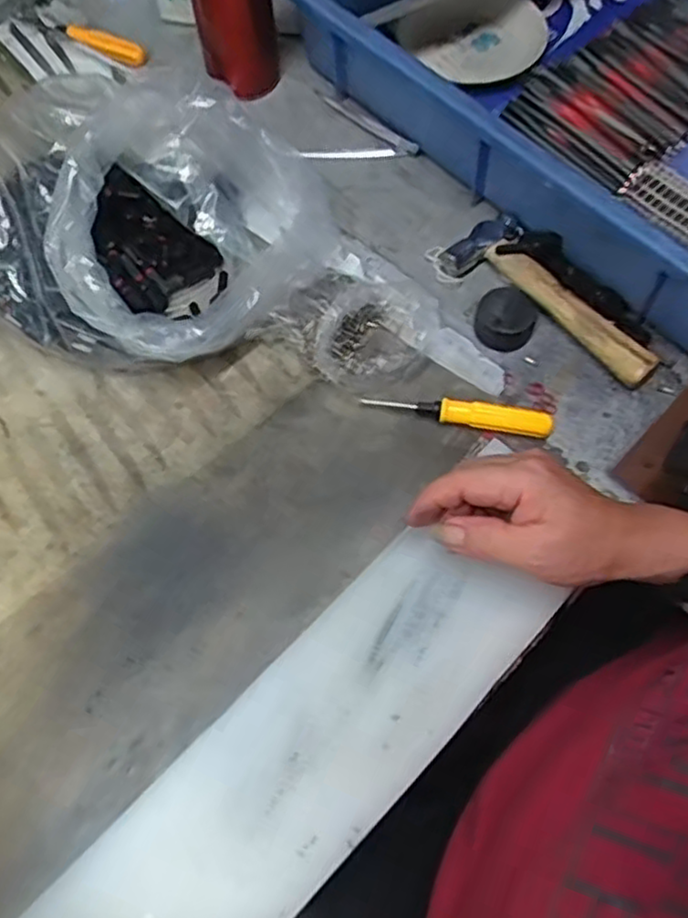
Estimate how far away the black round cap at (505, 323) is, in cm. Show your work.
Opposite edges: (505, 285), (505, 353)
Real span across the view ≈ 4.5 cm
Span in the image = 353 − 285 = 68 px
Focal length ≈ 730 px
Depth = focal length × real span ÷ span in the image = 730 × 4.5 ÷ 68 = 48.3 cm
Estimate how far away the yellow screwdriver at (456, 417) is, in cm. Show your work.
Opposite edges: (360, 398), (554, 426)
Real span across the view ≈ 12.3 cm
Span in the image = √((554 − 360)² + (426 − 398)²) = 196 px
Depth = focal length × real span ÷ span in the image = 730 × 12.3 ÷ 196 = 45.8 cm
